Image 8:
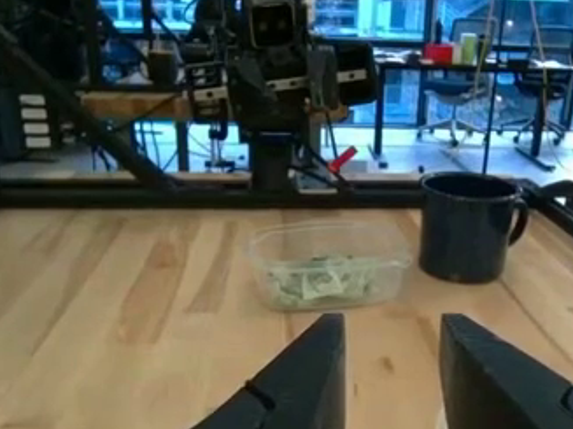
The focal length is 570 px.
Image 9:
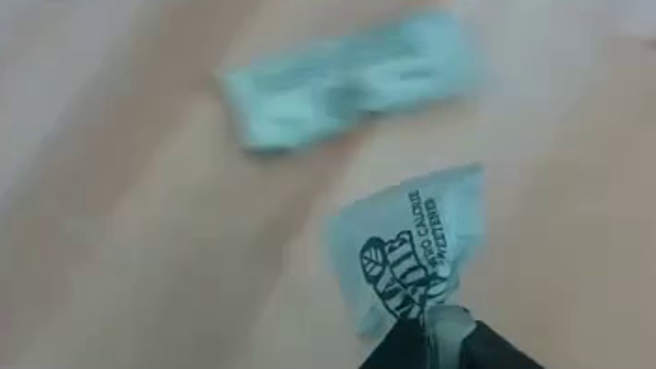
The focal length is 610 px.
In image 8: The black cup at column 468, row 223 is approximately 8.7 cm in width.
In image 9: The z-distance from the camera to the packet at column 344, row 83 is 15.4 cm.
